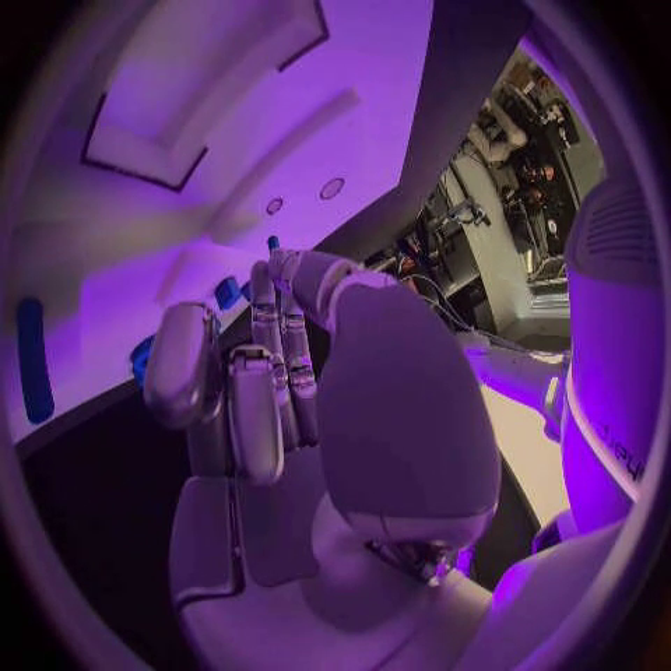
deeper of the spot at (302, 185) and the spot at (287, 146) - The spot at (302, 185).
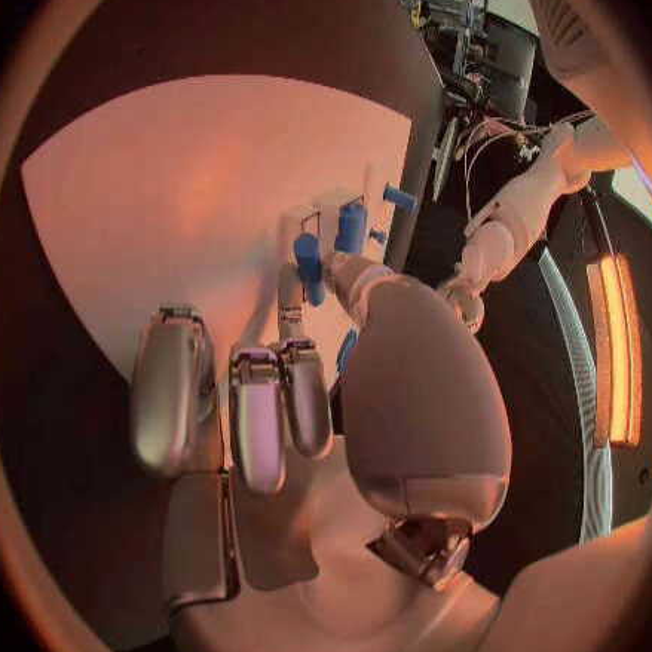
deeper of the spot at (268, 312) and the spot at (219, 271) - The spot at (268, 312).
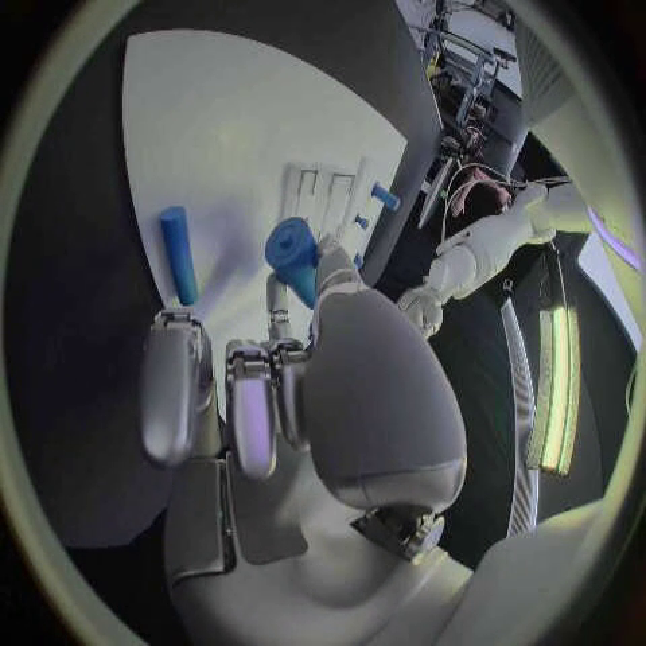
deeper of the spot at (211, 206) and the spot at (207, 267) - The spot at (207, 267).
